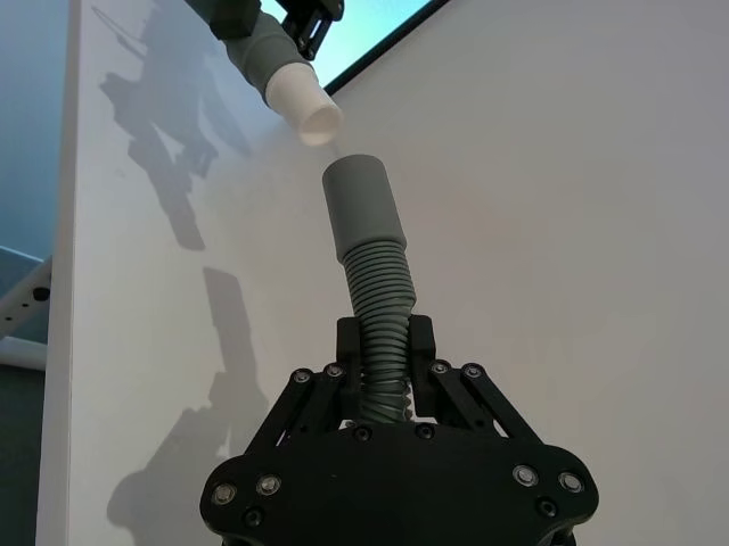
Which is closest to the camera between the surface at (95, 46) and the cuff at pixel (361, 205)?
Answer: the cuff at pixel (361, 205)
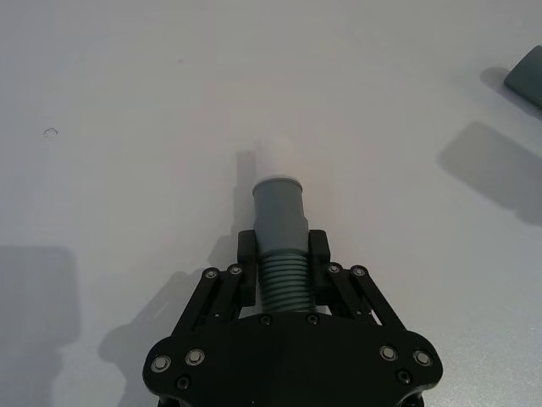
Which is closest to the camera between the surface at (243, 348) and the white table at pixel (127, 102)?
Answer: the surface at (243, 348)
